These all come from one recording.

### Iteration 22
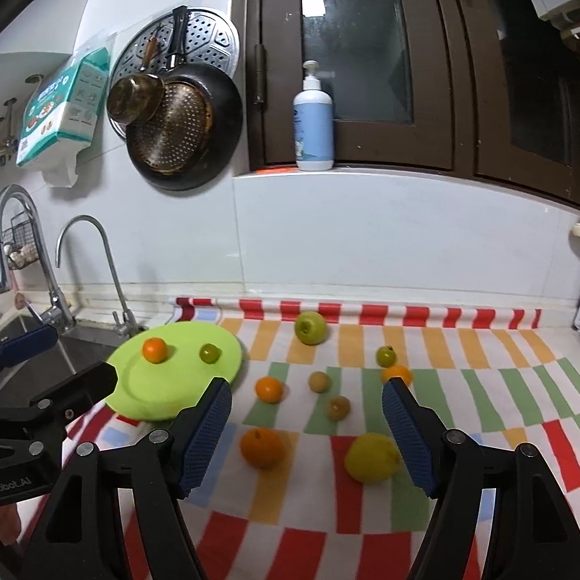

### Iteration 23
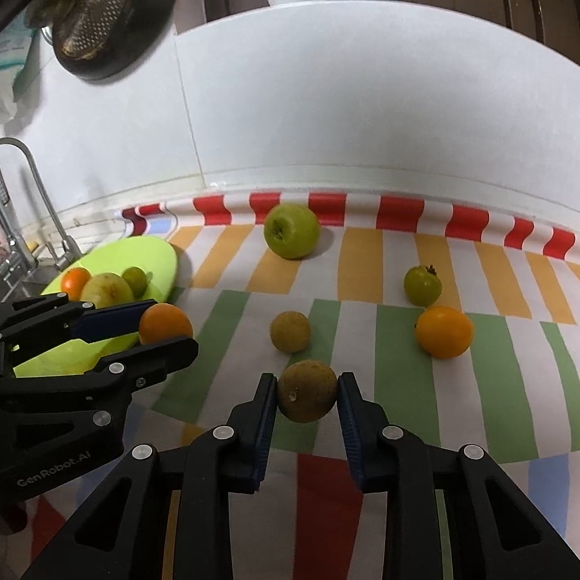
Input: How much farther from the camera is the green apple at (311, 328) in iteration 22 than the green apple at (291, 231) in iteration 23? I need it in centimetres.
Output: 17.7 centimeters.
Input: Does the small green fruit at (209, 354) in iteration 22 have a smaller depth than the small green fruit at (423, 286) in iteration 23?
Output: No.
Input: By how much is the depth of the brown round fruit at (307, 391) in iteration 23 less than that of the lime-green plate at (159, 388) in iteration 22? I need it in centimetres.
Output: 21.5 centimeters.
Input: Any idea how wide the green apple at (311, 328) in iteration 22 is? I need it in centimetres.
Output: 5.1 centimeters.
